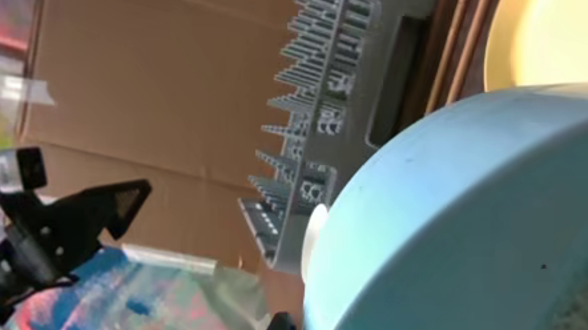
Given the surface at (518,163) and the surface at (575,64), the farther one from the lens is the surface at (575,64).
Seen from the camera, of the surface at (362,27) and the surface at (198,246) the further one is the surface at (198,246).
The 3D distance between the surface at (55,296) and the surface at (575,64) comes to 1.097 metres.
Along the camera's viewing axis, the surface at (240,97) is 1.008 metres out.
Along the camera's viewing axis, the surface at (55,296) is 0.993 metres out.
